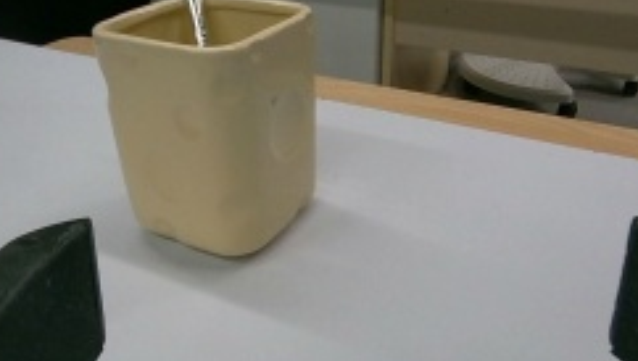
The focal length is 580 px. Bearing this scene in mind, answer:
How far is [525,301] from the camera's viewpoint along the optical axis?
0.841 feet

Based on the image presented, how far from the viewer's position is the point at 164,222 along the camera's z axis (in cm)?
28.6

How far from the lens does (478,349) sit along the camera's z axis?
232 millimetres

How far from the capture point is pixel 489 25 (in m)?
1.428

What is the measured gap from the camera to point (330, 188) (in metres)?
0.345

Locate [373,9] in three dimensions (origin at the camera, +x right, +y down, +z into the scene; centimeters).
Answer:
(14.0, -44.4, 151.3)

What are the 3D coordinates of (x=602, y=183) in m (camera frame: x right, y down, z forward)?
(0.168, 0.002, 0.342)

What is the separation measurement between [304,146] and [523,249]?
122 millimetres

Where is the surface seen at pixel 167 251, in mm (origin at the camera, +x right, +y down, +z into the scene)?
(-78, 37, 293)

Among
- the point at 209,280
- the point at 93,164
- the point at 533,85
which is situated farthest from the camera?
the point at 533,85

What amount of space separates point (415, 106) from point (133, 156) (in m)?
0.286

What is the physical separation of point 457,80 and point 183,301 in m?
1.952

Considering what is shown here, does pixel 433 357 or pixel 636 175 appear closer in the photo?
pixel 433 357

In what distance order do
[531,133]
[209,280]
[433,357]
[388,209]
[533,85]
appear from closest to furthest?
[433,357] → [209,280] → [388,209] → [531,133] → [533,85]

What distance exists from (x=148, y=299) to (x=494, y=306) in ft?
0.514

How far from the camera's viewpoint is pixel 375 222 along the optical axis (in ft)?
1.027

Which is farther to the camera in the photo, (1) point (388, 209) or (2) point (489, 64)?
(2) point (489, 64)

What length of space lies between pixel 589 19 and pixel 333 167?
1171 millimetres

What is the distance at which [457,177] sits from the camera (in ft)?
1.155

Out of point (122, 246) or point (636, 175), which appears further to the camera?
point (636, 175)

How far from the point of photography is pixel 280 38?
0.248 m

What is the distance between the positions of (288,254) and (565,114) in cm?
175.2

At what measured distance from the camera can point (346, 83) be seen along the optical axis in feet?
1.805
